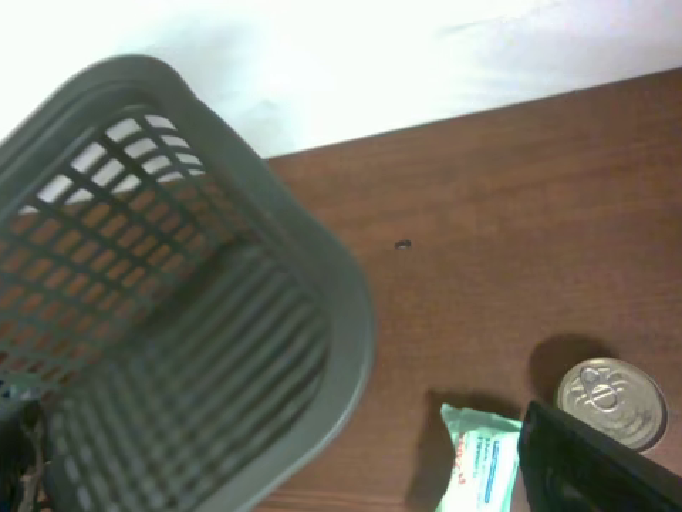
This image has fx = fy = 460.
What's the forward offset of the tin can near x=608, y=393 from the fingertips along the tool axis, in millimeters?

220 mm forward.

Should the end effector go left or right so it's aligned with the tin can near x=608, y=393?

The answer is right.

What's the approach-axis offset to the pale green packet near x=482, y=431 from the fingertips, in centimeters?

Around 21.4 cm forward.

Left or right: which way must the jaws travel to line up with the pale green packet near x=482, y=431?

Right.

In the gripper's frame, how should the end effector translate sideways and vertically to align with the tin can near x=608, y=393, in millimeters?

It's 259 mm right and 185 mm down.

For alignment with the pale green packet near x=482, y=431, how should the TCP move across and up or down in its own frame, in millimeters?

Move 160 mm right and 219 mm down.

